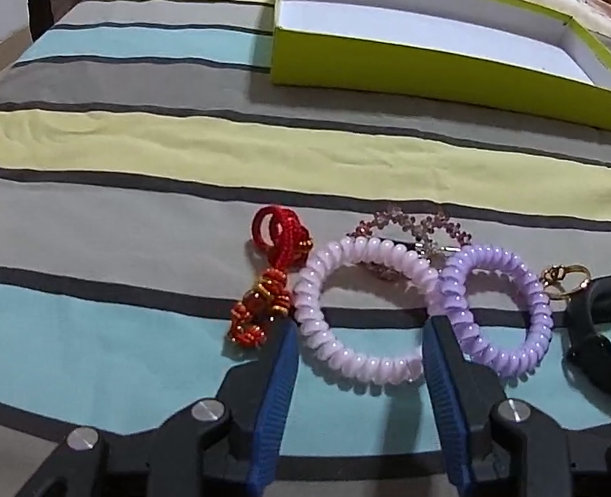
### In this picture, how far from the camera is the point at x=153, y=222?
Depth: 160 millimeters.

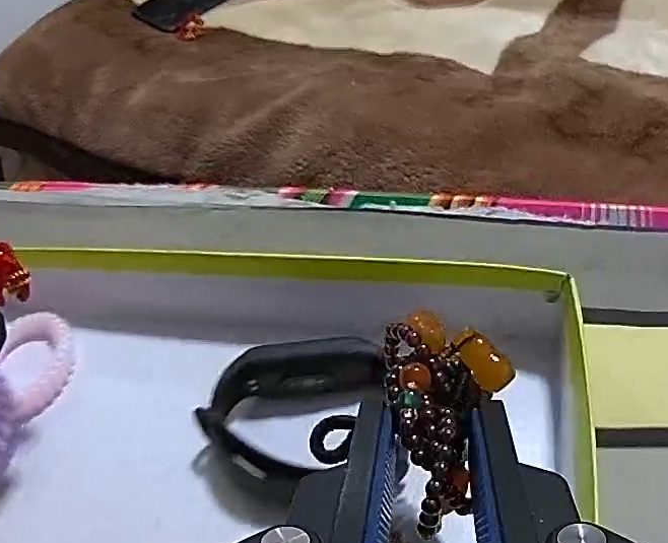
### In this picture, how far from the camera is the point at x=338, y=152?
Depth: 436 millimeters.

